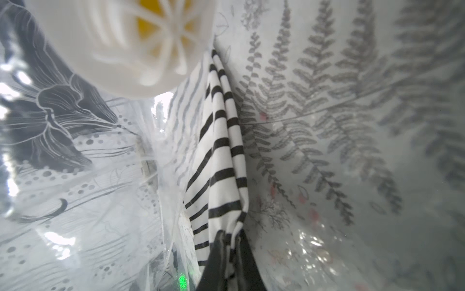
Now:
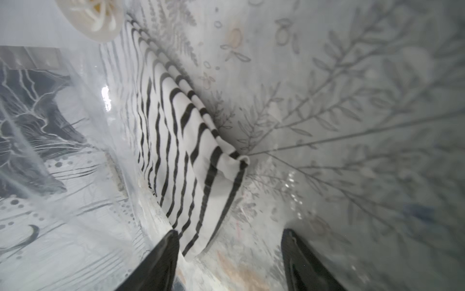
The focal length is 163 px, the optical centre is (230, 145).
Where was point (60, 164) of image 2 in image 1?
[91, 141]
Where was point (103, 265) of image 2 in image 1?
[121, 244]
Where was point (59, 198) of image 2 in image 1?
[87, 176]
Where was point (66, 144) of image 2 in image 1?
[98, 122]
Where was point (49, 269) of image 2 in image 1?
[73, 241]
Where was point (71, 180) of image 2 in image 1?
[99, 159]
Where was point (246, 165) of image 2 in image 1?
moved
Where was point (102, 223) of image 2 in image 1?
[124, 205]
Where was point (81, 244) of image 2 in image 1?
[104, 222]
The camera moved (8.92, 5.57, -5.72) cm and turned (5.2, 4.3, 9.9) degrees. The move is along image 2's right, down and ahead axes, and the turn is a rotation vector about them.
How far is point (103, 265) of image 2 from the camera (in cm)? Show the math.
Match in image 1: (121, 244)
Lens distortion: small, but non-square pixels can throw off triangulation
Depth ≈ 60.5 cm
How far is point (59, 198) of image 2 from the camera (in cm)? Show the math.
Match in image 1: (87, 176)
Lens distortion: small
Without the rotation = (87, 176) rotated by (-5.2, -4.3, -9.9) degrees = (69, 223)
Shift in y = 223 - 198 = 25 px
Pixels from centre = 223 - 145 = 78 px
Depth = (focal length × move down - pixels from centre × move ahead) / shift = (163 × 5.57 - 78 × (-5.72)) / 25 = (907.91 - (-446.16)) / 25 = 1354.07 / 25 = 54.2 cm
